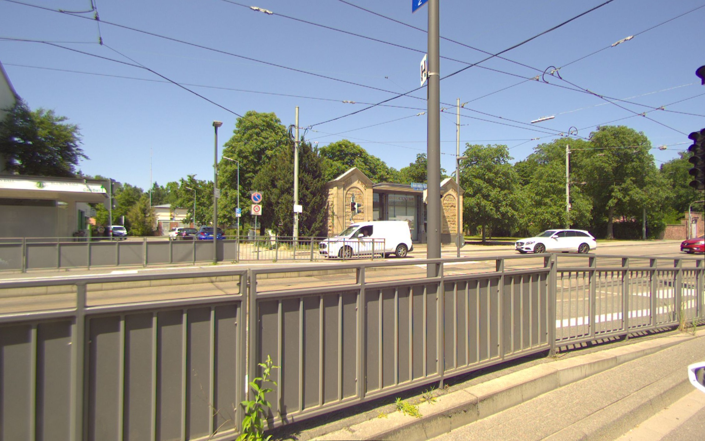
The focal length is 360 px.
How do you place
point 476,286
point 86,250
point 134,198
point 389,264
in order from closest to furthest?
point 476,286, point 86,250, point 389,264, point 134,198

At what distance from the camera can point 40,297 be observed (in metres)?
7.56

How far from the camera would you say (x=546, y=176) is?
4025cm

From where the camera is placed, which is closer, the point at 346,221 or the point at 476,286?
the point at 476,286

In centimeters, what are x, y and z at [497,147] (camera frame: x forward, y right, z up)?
(3425, 1347, 689)

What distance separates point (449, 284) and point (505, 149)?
28.1 meters

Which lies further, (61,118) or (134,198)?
(134,198)

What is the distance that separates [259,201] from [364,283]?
57.1 ft

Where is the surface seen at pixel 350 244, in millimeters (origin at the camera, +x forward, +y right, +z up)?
(15227, -183, -864)

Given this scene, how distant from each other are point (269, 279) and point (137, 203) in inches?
2500

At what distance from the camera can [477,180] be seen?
1259 inches

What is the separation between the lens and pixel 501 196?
32574 millimetres

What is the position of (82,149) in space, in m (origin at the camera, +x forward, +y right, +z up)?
(27.49, -20.75, 5.37)

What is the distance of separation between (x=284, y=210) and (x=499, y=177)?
65.9ft

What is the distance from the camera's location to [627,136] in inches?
1718

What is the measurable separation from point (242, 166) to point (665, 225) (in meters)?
56.4

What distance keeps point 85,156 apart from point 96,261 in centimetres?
2293

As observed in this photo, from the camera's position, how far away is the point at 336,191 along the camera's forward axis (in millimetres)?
24139

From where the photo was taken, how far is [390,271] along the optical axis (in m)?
12.0

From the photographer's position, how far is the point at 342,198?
24426 mm

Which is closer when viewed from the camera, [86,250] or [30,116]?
[86,250]

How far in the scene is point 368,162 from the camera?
155 feet

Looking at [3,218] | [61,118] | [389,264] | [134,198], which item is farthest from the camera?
[134,198]
